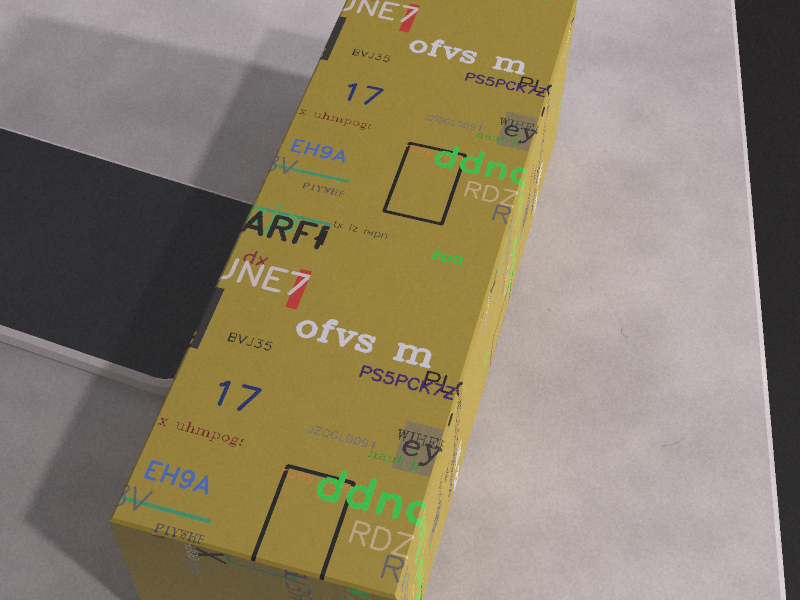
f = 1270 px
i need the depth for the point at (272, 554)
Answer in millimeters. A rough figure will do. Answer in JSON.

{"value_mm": 283}

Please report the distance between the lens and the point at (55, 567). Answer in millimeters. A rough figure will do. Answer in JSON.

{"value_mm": 350}

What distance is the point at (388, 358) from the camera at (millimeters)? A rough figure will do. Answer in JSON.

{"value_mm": 313}

